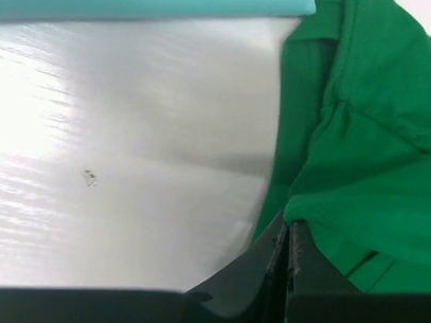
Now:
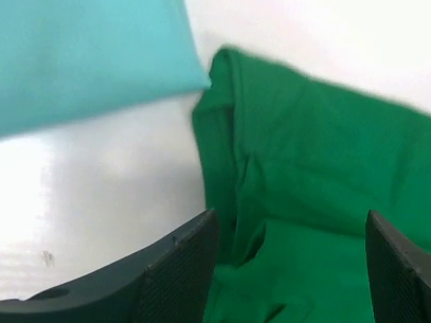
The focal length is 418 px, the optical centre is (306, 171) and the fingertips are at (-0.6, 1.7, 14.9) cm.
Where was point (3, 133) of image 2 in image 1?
[66, 15]
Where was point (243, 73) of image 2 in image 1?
out of view
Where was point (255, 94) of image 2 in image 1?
[367, 26]
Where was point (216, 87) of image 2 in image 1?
[320, 14]
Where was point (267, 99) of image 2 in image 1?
[378, 37]
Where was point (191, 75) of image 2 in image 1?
out of view
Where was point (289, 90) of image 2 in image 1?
[401, 35]
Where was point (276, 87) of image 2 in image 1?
[390, 27]
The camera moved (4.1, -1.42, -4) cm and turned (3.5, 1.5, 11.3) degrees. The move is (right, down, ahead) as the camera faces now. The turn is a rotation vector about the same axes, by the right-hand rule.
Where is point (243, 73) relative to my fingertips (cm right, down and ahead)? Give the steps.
Same point in image 1: out of view, so can't triangulate
Depth ≈ 25.1 cm
Right of the camera = (x - centre x) × depth / focal length = (243 - 306) × 25.1 / 418 = -3.8 cm
Down from the camera = (y - centre y) × depth / focal length = (73 - 171) × 25.1 / 418 = -5.9 cm
Offset = (right, down, depth) - fingertips = (-3.8, -5.9, 25.1) - (-0.6, 1.7, 14.9) = (-3.2, -7.6, 10.2) cm
Between the fingers? no
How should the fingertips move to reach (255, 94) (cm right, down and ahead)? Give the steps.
Same point in image 1: (367, 26)
Lens distortion: small
Corrected for the turn = (367, 26) rotated by (-3.5, -1.5, -11.3) degrees = (328, 46)
Parallax in x = 328 - 255 = 73 px
Pixels from centre = 328 - 306 = 22 px
Depth = (focal length × move right - pixels from centre × move ahead) / parallax = (418 × 4.1 - 22 × (-4)) / 73 = (1713.8 - (-88)) / 73 = 1801.8 / 73 = 24.7 cm
Right of the camera = (x - centre x) × depth / focal length = (255 - 306) × 24.7 / 418 = -3.0 cm
Down from the camera = (y - centre y) × depth / focal length = (94 - 171) × 24.7 / 418 = -4.5 cm
Offset = (right, down, depth) - fingertips = (-3.0, -4.5, 24.7) - (-0.6, 1.7, 14.9) = (-2.4, -6.2, 9.8) cm
Between the fingers? no
